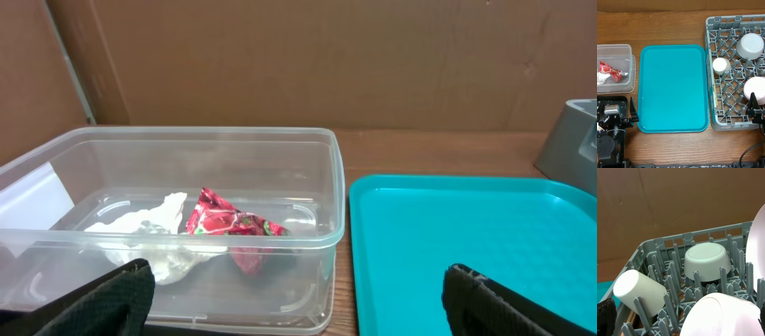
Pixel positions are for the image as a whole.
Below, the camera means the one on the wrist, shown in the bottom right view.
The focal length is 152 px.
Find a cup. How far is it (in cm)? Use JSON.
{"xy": [637, 290], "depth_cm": 27.2}
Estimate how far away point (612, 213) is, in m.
0.576
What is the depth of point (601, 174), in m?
0.516
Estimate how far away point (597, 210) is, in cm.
57.3
